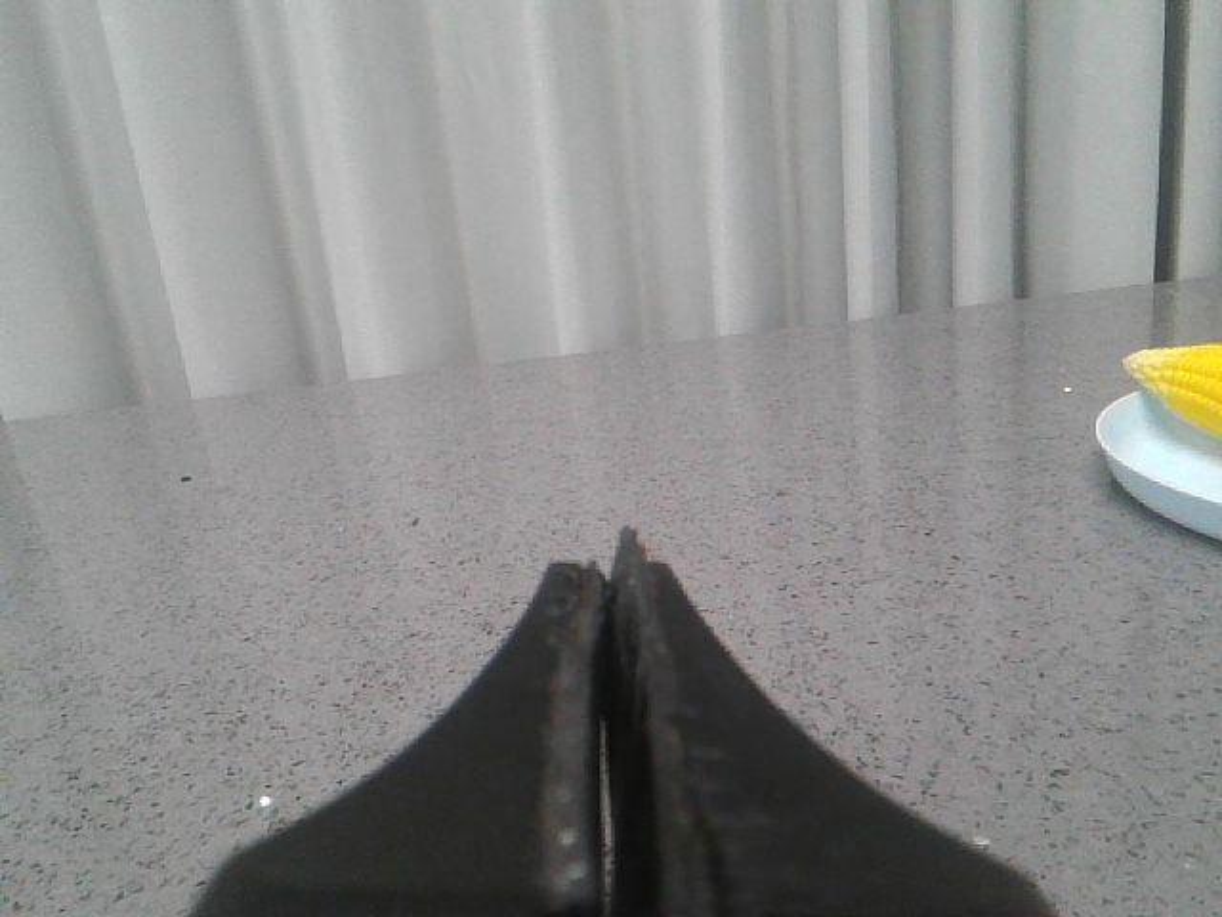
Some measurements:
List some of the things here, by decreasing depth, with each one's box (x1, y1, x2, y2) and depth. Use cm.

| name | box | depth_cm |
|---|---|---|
| white curtain | [0, 0, 1222, 418] | 71.2 |
| white plate | [1096, 392, 1222, 539] | 40.6 |

